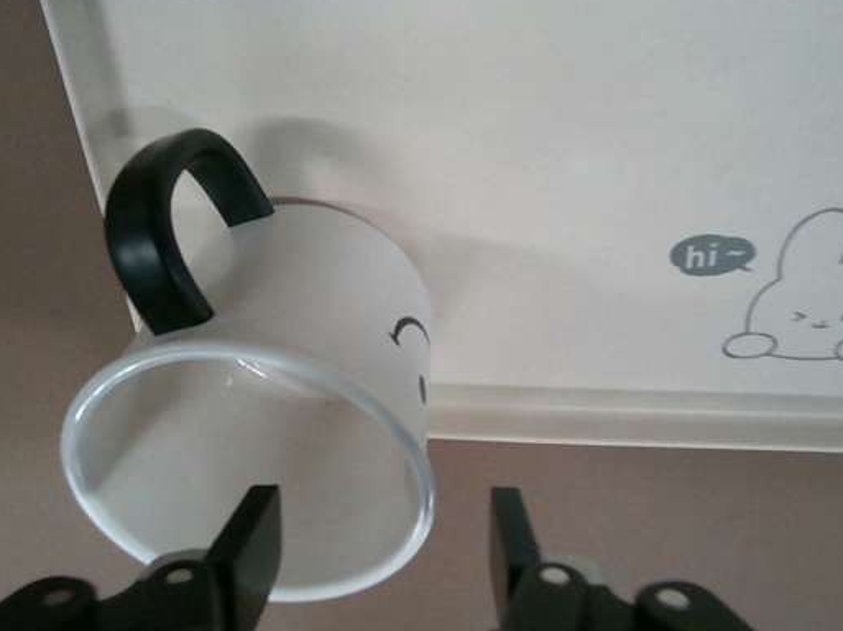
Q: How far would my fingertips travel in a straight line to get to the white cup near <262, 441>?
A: 6.8 centimeters
